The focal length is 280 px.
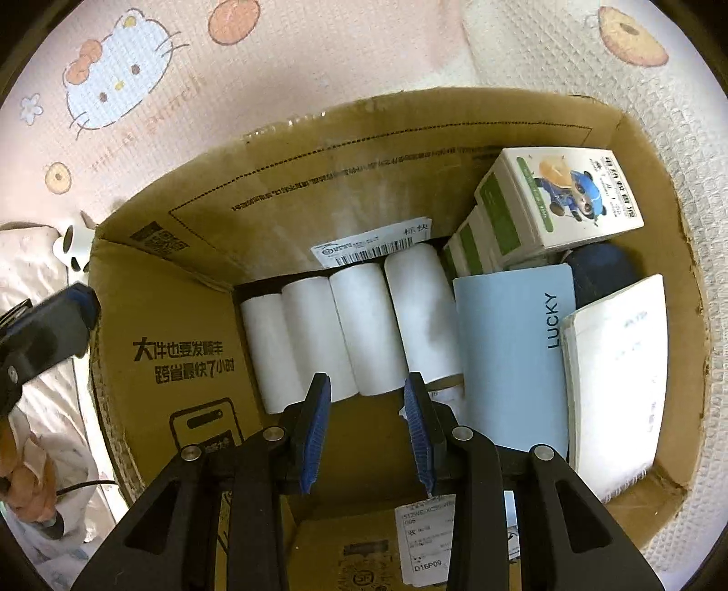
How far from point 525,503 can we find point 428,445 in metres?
0.039

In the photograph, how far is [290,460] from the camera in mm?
76

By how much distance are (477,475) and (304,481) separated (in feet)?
0.171

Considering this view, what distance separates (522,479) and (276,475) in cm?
7.6

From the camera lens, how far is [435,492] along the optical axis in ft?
0.232

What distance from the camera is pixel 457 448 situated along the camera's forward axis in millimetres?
76

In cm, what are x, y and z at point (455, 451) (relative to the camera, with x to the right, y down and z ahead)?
(2.8, 4.6, 7.6)

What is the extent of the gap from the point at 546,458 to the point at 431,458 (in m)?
0.039

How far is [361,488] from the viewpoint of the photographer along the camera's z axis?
0.249 meters

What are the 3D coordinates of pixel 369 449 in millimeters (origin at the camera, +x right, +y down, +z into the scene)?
(4, 147, 257)

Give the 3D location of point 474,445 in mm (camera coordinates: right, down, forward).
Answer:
(35, 45, 76)

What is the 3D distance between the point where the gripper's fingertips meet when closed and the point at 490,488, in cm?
8.0

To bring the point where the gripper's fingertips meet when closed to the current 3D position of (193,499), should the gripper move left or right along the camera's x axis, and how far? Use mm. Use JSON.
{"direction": "left", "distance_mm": 48}

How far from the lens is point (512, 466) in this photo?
6.9cm

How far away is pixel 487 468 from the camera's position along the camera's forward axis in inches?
2.56

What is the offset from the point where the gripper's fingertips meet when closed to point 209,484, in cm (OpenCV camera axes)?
(-4.9, 1.9, -6.7)

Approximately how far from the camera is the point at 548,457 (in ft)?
0.219

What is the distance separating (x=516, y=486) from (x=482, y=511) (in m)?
0.027

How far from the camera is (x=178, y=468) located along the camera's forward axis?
62 millimetres

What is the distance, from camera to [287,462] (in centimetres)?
7.5

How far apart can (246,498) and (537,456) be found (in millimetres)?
87
